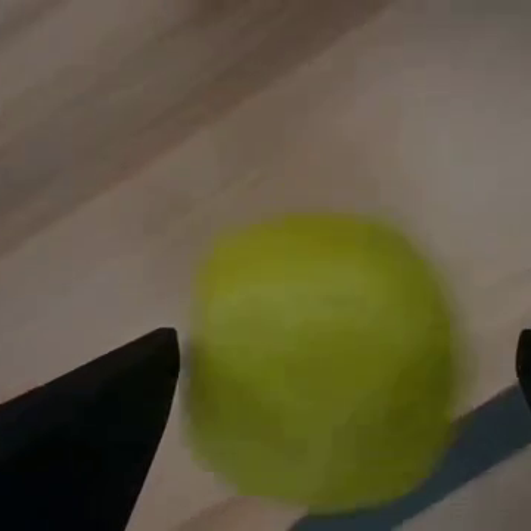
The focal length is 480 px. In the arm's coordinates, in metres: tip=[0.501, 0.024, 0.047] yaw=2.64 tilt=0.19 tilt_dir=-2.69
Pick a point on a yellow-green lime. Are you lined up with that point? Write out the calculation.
Yellow-green lime: pixel (320, 362)
Going straight down, the gripper lands at: (350, 344)
Error right in the image ≈ -0.008 m
Error up in the image ≈ -0.004 m
Image right, in the arm's axes = (cos(yaw), sin(yaw)) = (cos(2.64), sin(2.64)) = (-0.877, 0.481)
Image up, in the arm's axes = (-sin(yaw), cos(yaw)) = (-0.481, -0.877)
Move = error right × image right + error up × image up = -0.008 × (-0.877, 0.481) + (-0.004) × (-0.481, -0.877) = (0.009, 0.000) m
New position = tip + move = (0.501, 0.024) + (0.009, 0.000) = (0.510, 0.024) m
Distance to move = √(0.009² + 0.000²) = 0.009 m
Lined up (within 0.02 m)? 0.009 < 0.02, so yes
